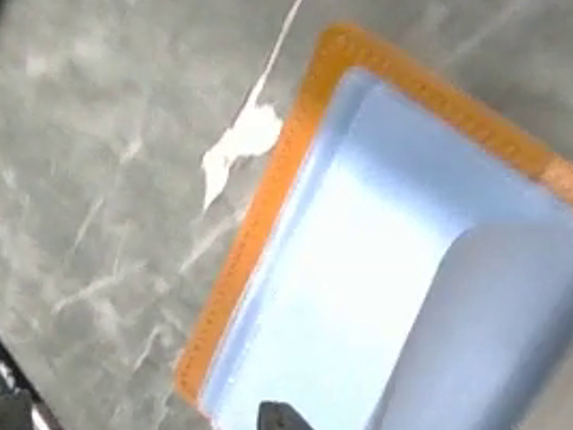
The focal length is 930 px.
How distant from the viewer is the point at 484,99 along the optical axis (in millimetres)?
186

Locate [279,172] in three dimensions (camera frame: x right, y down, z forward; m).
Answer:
(-0.002, -0.009, 0.214)

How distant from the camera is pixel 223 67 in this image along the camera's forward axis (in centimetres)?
23.1

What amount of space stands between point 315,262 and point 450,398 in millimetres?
41

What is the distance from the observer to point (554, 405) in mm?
169

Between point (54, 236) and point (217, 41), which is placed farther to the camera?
point (54, 236)

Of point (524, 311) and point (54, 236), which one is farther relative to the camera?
point (54, 236)

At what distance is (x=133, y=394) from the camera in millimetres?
268

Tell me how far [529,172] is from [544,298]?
2.3 centimetres

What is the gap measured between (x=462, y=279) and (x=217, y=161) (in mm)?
79

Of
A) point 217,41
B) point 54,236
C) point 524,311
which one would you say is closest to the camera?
point 524,311

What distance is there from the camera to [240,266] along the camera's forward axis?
0.733 ft

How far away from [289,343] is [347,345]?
0.052 ft

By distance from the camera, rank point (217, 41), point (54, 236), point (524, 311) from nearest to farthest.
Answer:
point (524, 311) < point (217, 41) < point (54, 236)

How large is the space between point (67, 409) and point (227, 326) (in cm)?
9.5

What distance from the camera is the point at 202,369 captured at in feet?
0.758

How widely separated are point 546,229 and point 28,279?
0.185 m

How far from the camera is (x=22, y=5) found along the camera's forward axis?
286 mm

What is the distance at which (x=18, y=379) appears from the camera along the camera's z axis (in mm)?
311

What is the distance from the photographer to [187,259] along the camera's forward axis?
0.247 m

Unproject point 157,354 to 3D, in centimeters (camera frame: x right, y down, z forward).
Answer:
(-3.7, 3.9, 25.8)

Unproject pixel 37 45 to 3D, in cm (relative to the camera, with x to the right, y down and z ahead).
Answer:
(-7.7, -5.2, 28.4)
